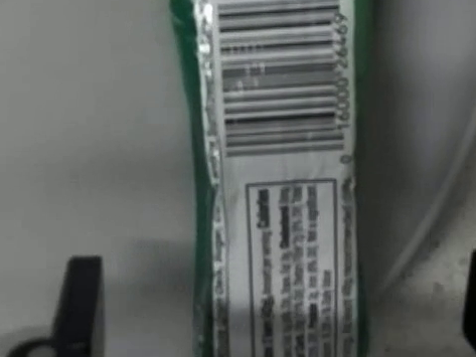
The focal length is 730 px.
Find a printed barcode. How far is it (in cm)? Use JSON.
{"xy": [279, 59], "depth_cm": 15.3}
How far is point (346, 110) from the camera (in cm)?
15.4
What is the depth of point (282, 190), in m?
0.158
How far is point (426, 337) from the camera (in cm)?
21.0
